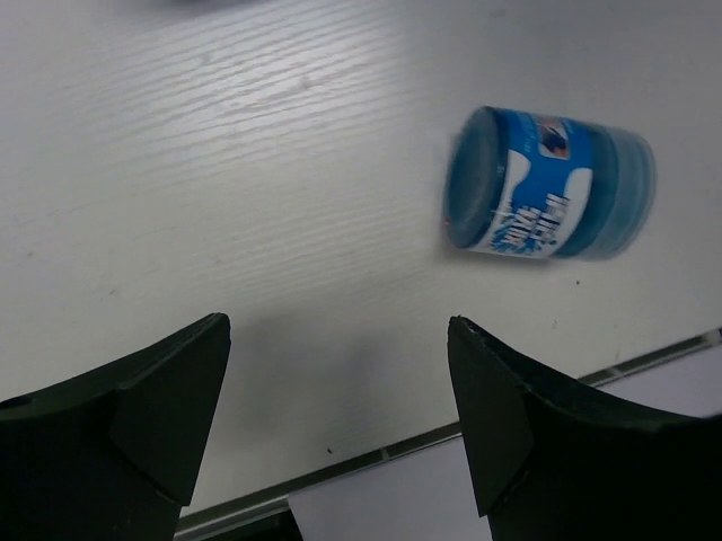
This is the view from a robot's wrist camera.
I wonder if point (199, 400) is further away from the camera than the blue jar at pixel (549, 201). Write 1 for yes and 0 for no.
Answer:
0
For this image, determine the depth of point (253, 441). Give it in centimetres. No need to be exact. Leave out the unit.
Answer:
24
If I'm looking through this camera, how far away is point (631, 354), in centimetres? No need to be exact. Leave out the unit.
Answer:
26
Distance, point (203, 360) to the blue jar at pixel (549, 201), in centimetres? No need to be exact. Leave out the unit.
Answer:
14
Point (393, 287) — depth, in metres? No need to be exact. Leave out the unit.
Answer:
0.24
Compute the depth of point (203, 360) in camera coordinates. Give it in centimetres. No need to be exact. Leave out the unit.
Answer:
13
